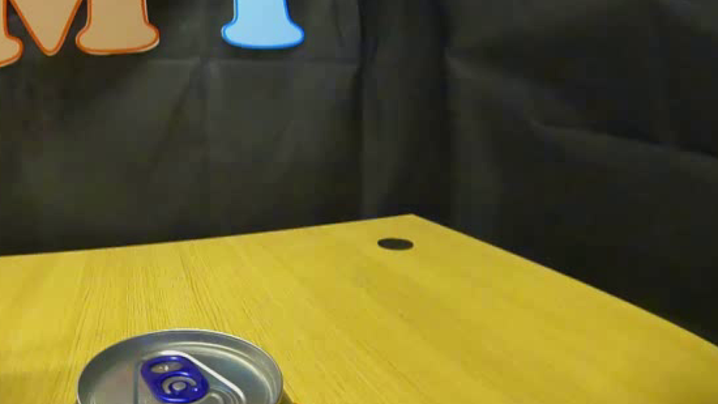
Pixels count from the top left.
Question: Is the spot at pixel (x=184, y=181) farther from the camera than the spot at pixel (x=496, y=365), or is it the other way around?
Answer: The spot at pixel (x=184, y=181) is farther.

Question: Estimate the distance between the camera and the table at (x=398, y=334).
Answer: About 36.5 centimeters from the camera.

Question: Please verify whether the lens is less than 20 centimeters from the spot at pixel (x=115, y=348). (Y/N)
Answer: Y.

Question: which of the spot at pixel (x=65, y=245) and the spot at pixel (x=0, y=32) does the camera see from farther away
Answer: It would be the spot at pixel (x=65, y=245).

Question: How far away does the spot at pixel (x=59, y=185) sit from the point where this was shot?
Answer: I'd estimate 50.8 centimeters.

Question: depth of the spot at pixel (x=148, y=252)
Answer: The depth is 53.0 centimeters.

